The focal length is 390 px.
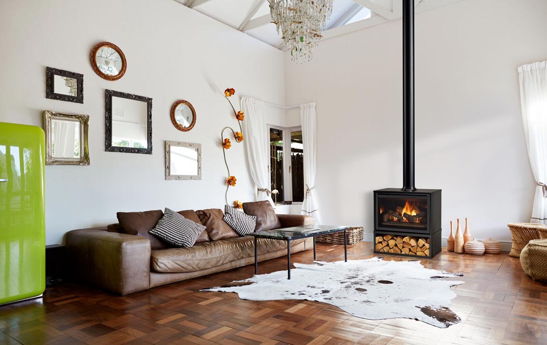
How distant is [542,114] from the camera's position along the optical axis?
16.6ft

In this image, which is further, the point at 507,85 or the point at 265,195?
the point at 265,195

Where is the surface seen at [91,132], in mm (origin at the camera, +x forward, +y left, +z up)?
(4496, 2103, 456)

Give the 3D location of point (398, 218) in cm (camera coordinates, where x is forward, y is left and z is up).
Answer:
(541, -174, -65)

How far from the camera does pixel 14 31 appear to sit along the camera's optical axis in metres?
3.92

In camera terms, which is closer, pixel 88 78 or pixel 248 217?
pixel 88 78

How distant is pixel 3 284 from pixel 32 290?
0.24 m

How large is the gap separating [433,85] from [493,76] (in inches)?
31.6

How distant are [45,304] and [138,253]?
857mm

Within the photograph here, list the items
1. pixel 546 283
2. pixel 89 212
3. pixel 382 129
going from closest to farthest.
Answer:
1. pixel 546 283
2. pixel 89 212
3. pixel 382 129

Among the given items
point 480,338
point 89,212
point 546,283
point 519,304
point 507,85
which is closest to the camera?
point 480,338

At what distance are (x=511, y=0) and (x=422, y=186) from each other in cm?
284

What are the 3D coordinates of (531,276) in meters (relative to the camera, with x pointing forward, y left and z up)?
(3.93, -2.60, -1.05)

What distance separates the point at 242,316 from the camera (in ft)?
9.80

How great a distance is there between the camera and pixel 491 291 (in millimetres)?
3508

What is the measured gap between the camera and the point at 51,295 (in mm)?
3648

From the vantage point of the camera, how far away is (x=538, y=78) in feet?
16.8

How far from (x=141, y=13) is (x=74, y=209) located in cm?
266

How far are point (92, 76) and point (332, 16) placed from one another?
167 inches

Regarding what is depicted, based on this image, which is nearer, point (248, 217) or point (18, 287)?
point (18, 287)

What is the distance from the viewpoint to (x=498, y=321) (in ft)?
8.97

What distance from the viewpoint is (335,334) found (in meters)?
2.60

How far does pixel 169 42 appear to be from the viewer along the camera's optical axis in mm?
5457
